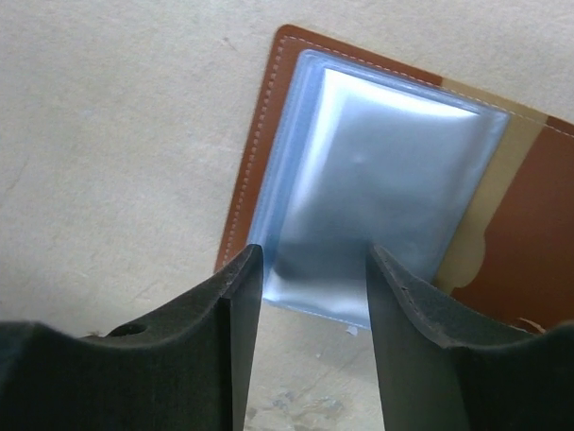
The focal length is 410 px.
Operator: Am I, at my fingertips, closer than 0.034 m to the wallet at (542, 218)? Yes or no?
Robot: No
